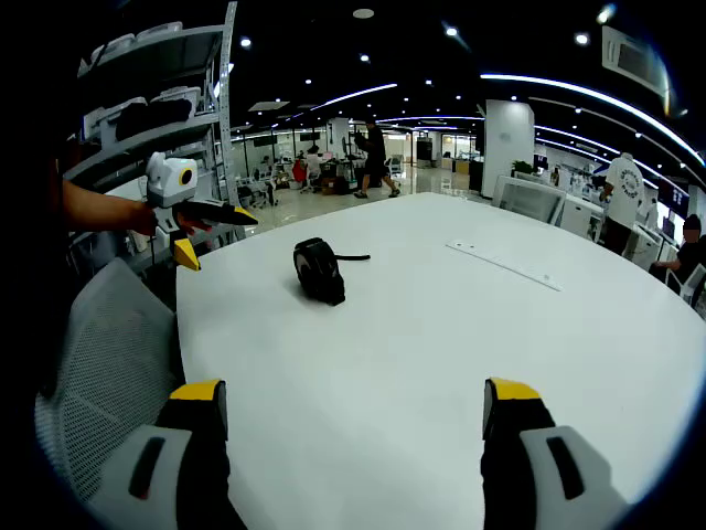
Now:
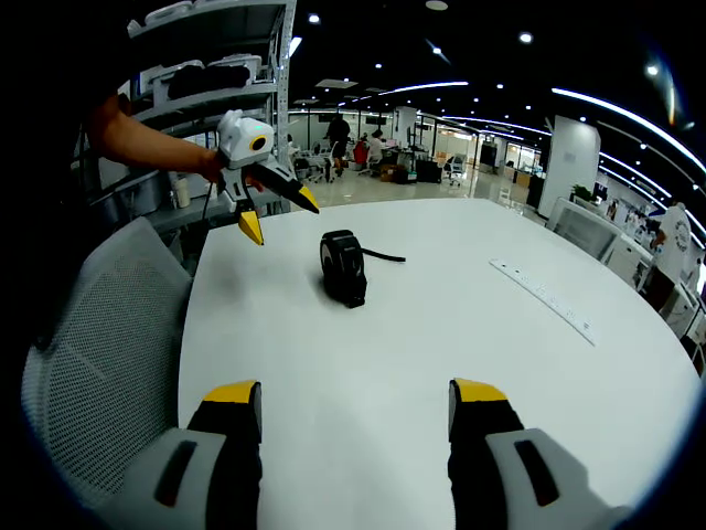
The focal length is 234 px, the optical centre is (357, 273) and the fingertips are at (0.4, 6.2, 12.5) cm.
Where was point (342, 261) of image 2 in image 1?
[319, 264]
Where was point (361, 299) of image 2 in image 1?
[342, 296]
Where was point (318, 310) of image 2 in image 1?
[304, 313]
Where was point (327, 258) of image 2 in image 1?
[303, 266]
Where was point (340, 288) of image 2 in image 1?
[322, 289]
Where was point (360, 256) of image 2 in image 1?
[333, 258]
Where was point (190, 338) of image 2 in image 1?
[190, 367]
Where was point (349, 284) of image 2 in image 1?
[329, 284]
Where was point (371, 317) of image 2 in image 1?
[353, 312]
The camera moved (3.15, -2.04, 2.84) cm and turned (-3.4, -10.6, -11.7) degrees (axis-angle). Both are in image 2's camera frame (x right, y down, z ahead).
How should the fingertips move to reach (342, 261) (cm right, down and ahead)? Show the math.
Match in image 1: (319, 264)
Lens distortion: small
Without the rotation = (319, 264) rotated by (3.4, 10.6, 11.7) degrees = (366, 247)
Parallax in x = 366 − 342 = 24 px
Pixels from centre = 366 − 357 = 9 px
Depth = (focal length × move right − pixels from centre × move ahead) ÷ parallax = (234 × 3.15 − 9 × 2.84) ÷ 24 = (737.1 − 25.56) ÷ 24 = 711.54 ÷ 24 = 29.6 cm
Right of the camera = (x − centre x) × depth ÷ focal length = (342 − 357) × 29.6 ÷ 234 = -1.9 cm
Down from the camera = (y − centre y) × depth ÷ focal length = (261 − 273) × 29.6 ÷ 234 = -1.5 cm
From the fingertips = (right, down, depth) − fingertips = (-1.9, -1.5, 29.6) − (0.4, 6.2, 12.5) = (-2.3, -7.7, 17.1) cm
Between the fingers? no
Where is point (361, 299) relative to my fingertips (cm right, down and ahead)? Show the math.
Match in image 1: (342, 296)
Lens distortion: small
Without the rotation = (342, 296) rotated by (3.4, 10.6, 11.7) degrees = (382, 283)
Parallax in x = 382 − 361 = 21 px
Pixels from centre = 382 − 357 = 25 px
Depth = (focal length × move right − pixels from centre × move ahead) ÷ parallax = (234 × 3.15 − 25 × 2.84) ÷ 21 = (737.1 − 71) ÷ 21 = 666.1 ÷ 21 = 31.7 cm
Right of the camera = (x − centre x) × depth ÷ focal length = (361 − 357) × 31.7 ÷ 234 = 0.5 cm
Down from the camera = (y − centre y) × depth ÷ focal length = (299 − 273) × 31.7 ÷ 234 = 3.5 cm
From the fingertips = (right, down, depth) − fingertips = (0.5, 3.5, 31.7) − (0.4, 6.2, 12.5) = (0.1, -2.7, 19.2) cm
Between the fingers? no
